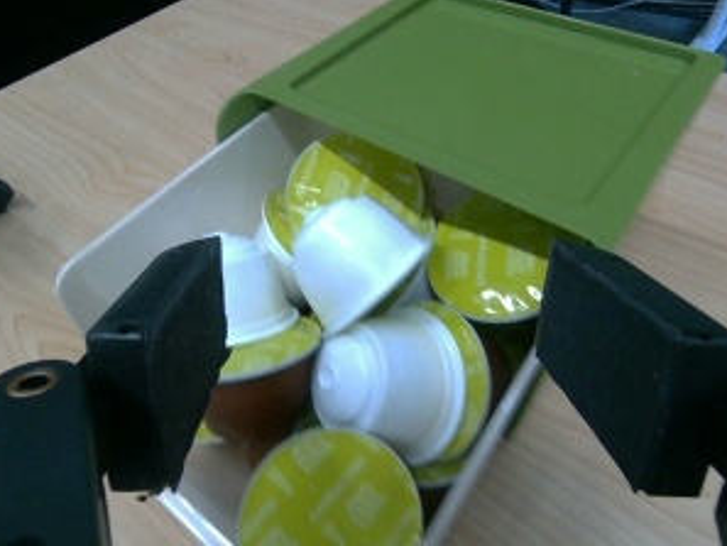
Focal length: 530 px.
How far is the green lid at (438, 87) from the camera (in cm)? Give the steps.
Actual size: about 13.6 cm
Opposite edges: (310, 51), (670, 153)
Size in the image = sqrt((670 - 310)^2 + (153 - 51)^2) = 374 px
Depth = focal length * actual size / size in the image = 530 * 13.6 / 374 = 19.3 cm
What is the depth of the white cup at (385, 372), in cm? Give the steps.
Actual size: about 4.7 cm
Opposite edges: (325, 345), (463, 408)
Size in the image = sqrt((463 - 325)^2 + (408 - 345)^2) = 152 px
Depth = focal length * actual size / size in the image = 530 * 4.7 / 152 = 16.4 cm
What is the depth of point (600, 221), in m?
0.145
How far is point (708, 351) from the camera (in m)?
0.064
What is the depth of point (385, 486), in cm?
15.5
